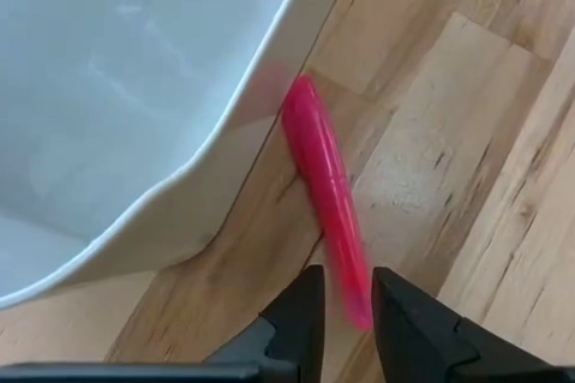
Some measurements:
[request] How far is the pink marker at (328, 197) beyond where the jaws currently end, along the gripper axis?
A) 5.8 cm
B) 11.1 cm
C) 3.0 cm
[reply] C)
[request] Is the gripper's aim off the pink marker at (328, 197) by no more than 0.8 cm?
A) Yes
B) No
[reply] B)
